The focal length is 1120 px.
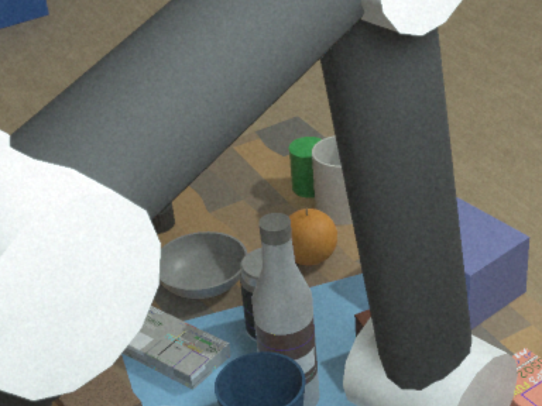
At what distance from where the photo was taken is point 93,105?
567mm

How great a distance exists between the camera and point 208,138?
59.1 cm

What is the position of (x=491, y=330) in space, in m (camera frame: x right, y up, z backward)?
(0.249, -0.145, -1.254)

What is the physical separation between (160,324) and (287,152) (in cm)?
40.5

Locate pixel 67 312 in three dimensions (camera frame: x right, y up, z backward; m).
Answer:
(-0.095, -0.051, -0.533)

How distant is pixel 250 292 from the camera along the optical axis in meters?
1.22

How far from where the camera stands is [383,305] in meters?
0.88

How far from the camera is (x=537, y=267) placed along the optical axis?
8.345ft

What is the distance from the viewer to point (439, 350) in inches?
35.48

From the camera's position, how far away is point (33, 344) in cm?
52.5

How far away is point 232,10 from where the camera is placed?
60.4 cm

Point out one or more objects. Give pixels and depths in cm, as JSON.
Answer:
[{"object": "box", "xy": [177, 348], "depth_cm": 124.3}]
